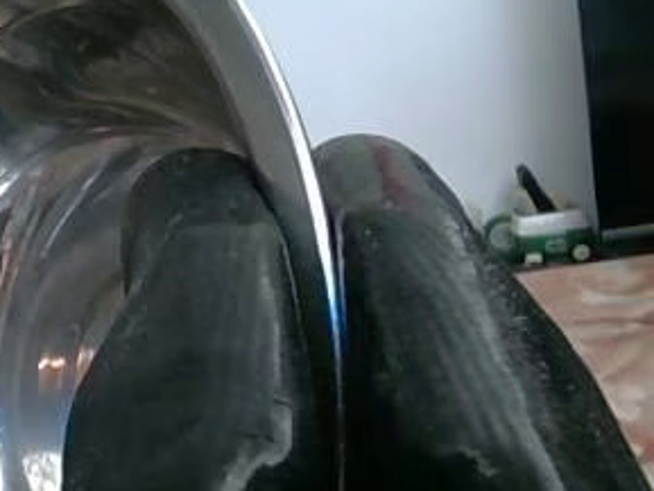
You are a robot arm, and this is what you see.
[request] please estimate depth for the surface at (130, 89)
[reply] Approximately 13.7 centimetres.
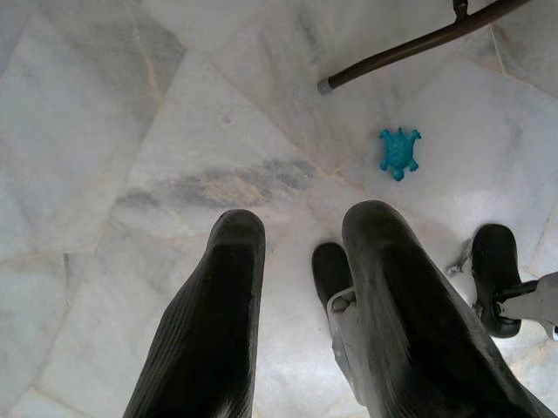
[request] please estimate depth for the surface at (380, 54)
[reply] Approximately 51.5 centimetres.
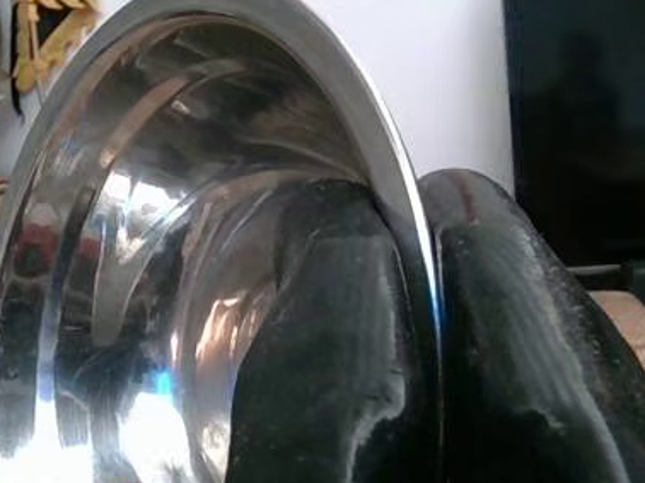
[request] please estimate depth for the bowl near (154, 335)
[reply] Approximately 16.8 centimetres.
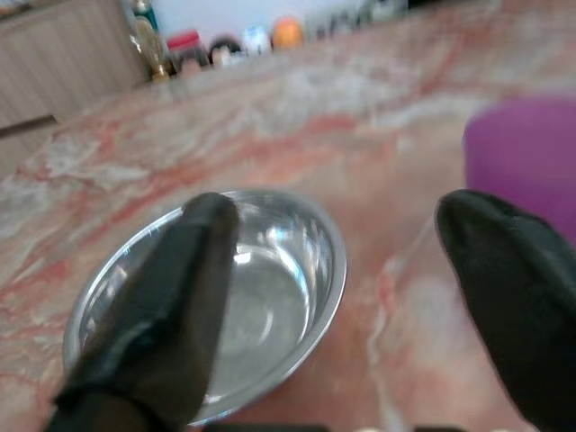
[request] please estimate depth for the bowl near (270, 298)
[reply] Approximately 22.8 centimetres.
